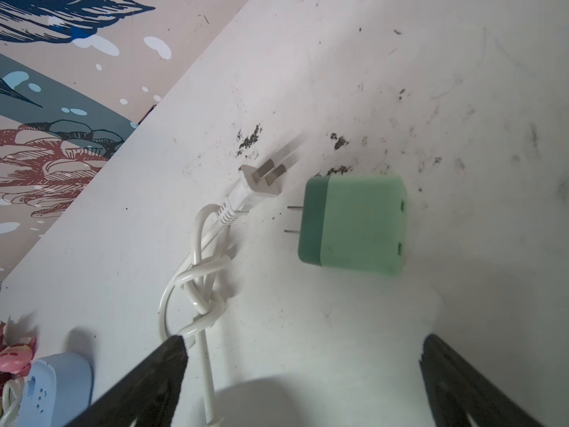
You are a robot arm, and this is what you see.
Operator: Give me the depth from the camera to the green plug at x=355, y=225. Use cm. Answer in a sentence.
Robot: The distance from the camera to the green plug at x=355, y=225 is 10.2 centimetres.
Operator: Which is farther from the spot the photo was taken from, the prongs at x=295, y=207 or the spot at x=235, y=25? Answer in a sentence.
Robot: Between the prongs at x=295, y=207 and the spot at x=235, y=25, the more distant from the lens is the spot at x=235, y=25.
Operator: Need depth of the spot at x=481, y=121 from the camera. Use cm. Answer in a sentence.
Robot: From the lens, the spot at x=481, y=121 is about 10.1 centimetres away.
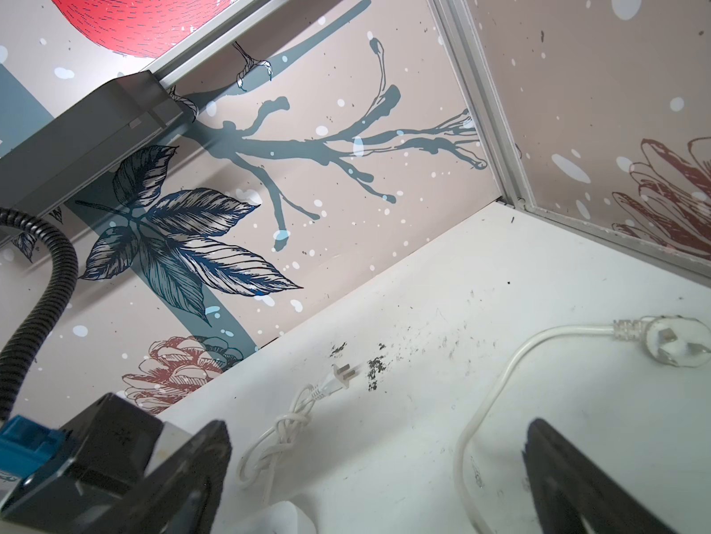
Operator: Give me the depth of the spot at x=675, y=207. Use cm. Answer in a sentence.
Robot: The distance from the camera to the spot at x=675, y=207 is 26.5 centimetres.
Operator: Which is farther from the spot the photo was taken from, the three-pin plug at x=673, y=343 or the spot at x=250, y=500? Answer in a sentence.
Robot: Between the three-pin plug at x=673, y=343 and the spot at x=250, y=500, the more distant from the lens is the spot at x=250, y=500.
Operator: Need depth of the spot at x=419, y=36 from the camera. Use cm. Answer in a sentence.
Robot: From the lens, the spot at x=419, y=36 is about 45.8 centimetres away.
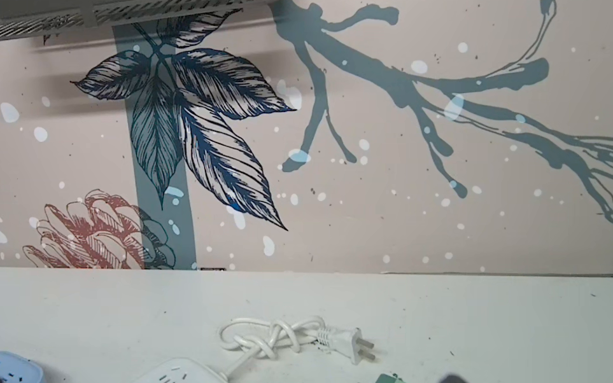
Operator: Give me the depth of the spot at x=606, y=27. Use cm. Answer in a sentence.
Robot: The distance from the camera to the spot at x=606, y=27 is 54.7 centimetres.
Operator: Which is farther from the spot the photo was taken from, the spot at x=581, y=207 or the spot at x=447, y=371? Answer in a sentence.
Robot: Between the spot at x=581, y=207 and the spot at x=447, y=371, the more distant from the lens is the spot at x=581, y=207.
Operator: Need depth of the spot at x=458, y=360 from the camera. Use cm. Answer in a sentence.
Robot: From the lens, the spot at x=458, y=360 is about 45.8 centimetres away.
